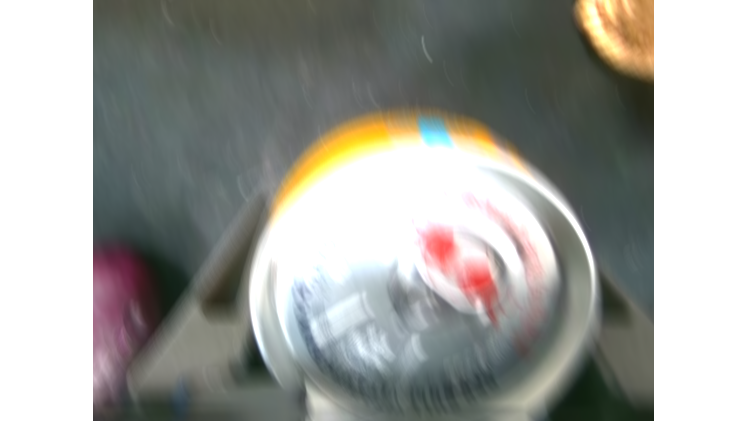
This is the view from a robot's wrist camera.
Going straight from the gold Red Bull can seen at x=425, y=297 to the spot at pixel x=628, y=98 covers 11.7 cm.
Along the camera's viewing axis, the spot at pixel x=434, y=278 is 7.4 cm out.
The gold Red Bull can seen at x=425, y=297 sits 7.5 cm from the camera.
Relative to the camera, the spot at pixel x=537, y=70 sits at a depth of 13.3 cm.
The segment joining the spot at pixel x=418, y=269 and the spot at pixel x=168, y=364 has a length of 5.0 cm.
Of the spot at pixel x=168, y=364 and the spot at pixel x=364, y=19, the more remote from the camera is the spot at pixel x=364, y=19.
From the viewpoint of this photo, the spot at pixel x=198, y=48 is 13.0 cm away.
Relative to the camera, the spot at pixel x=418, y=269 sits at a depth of 7.4 cm.
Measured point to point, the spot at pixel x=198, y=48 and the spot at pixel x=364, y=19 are 5.8 cm apart.
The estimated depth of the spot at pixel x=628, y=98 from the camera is 13.6 cm.
